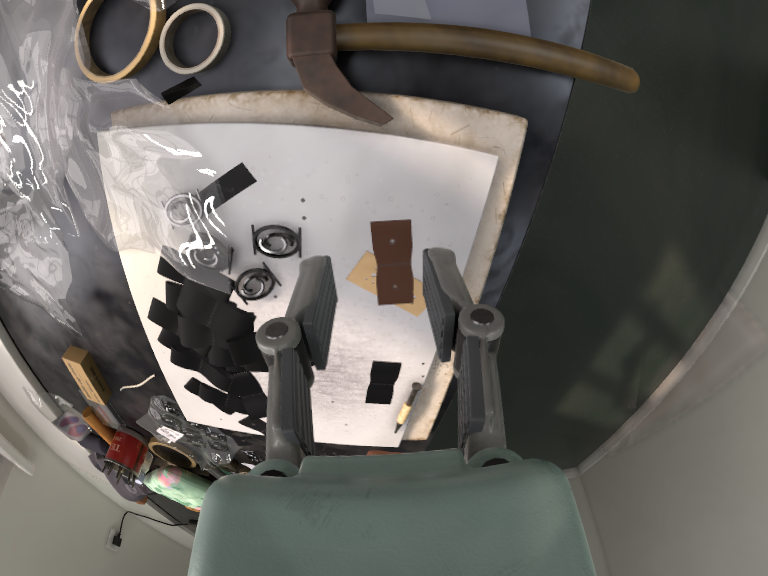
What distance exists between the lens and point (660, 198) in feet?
3.180

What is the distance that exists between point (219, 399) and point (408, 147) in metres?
0.281

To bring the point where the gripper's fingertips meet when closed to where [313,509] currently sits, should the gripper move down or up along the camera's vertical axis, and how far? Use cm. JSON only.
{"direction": "down", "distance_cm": 3.4}

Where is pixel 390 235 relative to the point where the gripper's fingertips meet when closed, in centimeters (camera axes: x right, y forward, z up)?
(0.6, 6.1, 3.4)

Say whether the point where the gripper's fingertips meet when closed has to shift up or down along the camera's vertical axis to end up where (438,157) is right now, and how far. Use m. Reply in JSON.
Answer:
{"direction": "up", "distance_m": 0.075}

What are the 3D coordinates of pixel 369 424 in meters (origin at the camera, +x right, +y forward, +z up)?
(-0.015, 0.327, -0.142)

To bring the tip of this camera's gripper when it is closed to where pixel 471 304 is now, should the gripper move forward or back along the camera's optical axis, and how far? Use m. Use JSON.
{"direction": "back", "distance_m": 0.027}

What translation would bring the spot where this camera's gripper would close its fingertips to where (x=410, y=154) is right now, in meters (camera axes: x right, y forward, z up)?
(0.017, 0.036, 0.076)

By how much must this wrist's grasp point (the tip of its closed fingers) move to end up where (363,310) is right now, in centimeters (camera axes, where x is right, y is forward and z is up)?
(-1.3, 9.9, -1.4)

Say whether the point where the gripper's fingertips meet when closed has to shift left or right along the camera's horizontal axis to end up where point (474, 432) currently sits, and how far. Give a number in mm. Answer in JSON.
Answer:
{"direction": "right", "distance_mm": 25}

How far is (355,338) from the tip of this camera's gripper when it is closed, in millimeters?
122

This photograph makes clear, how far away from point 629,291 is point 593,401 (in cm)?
91.6

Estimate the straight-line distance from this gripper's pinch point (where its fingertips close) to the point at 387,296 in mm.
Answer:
86

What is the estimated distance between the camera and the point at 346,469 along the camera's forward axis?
0.057 metres

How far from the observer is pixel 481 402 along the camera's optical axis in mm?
77

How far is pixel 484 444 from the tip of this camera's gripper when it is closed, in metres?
0.077

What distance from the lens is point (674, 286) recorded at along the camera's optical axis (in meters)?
1.237

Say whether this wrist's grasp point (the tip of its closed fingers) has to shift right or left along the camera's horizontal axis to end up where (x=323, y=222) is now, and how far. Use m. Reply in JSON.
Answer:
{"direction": "left", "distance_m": 0.034}

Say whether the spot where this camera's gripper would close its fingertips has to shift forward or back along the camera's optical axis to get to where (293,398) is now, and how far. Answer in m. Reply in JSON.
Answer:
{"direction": "back", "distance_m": 0.054}

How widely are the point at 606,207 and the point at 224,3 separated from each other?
1264 mm
